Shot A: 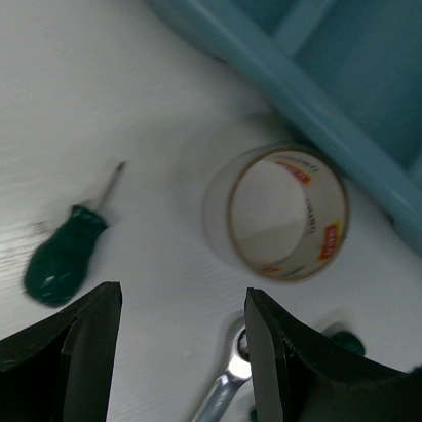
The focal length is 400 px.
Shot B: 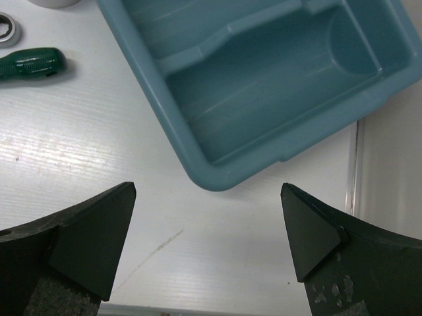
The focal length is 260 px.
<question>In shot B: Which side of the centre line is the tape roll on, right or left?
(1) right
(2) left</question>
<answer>2</answer>
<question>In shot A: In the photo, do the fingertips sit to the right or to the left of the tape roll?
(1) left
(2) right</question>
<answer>1</answer>
